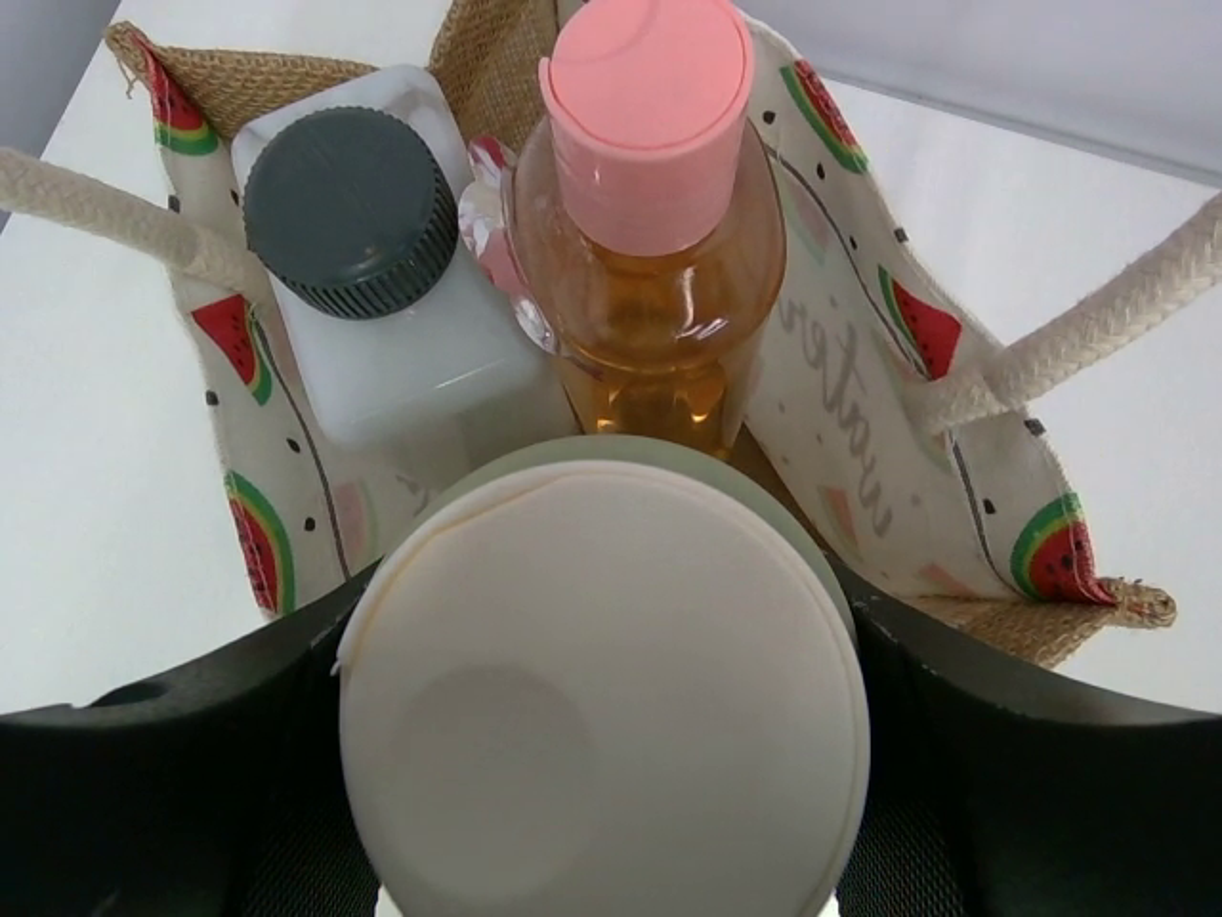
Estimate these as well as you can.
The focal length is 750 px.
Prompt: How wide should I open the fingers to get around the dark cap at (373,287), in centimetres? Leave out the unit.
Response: 3.7

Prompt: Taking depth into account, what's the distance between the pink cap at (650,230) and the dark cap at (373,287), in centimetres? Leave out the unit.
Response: 5.0

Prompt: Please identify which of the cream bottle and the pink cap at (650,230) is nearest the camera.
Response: cream bottle

